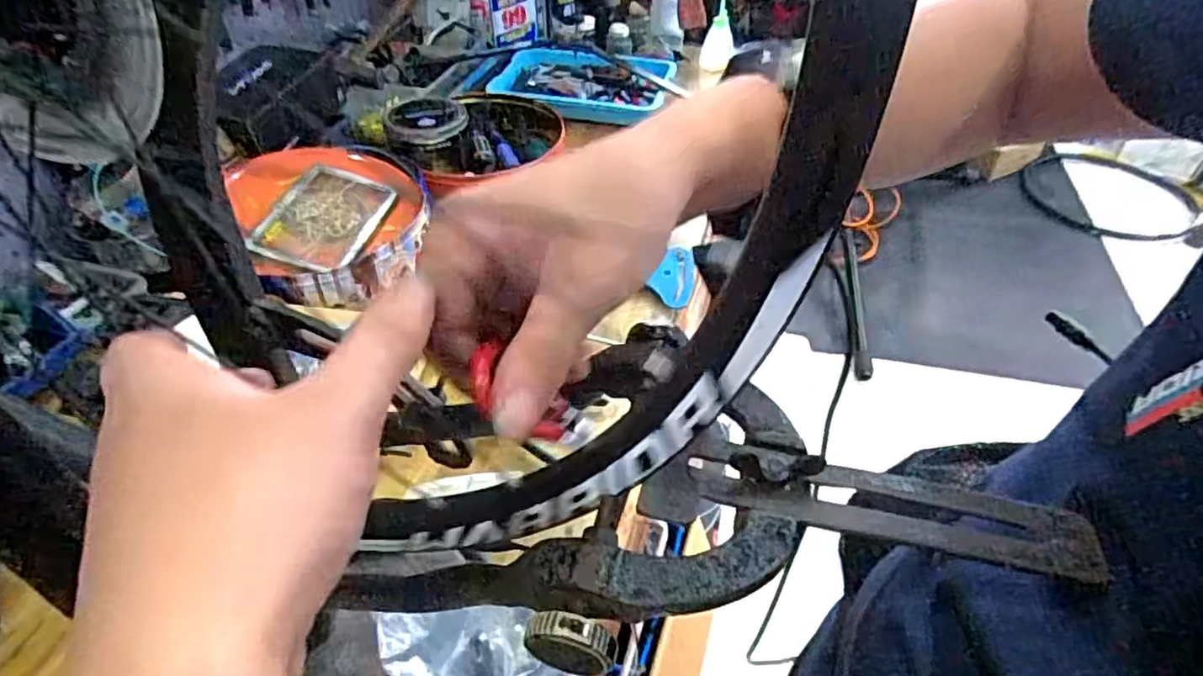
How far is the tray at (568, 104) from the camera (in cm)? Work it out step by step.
Endpoints: (490, 81), (668, 99)
Physical size ≈ 33.6 cm
Size in pixels = √((668 - 490)² + (99 - 81)²) = 179 px
Focal length ≈ 670 px
Depth = focal length · physical size / size in pixels = 670 · 33.6 / 179 = 125.8 cm
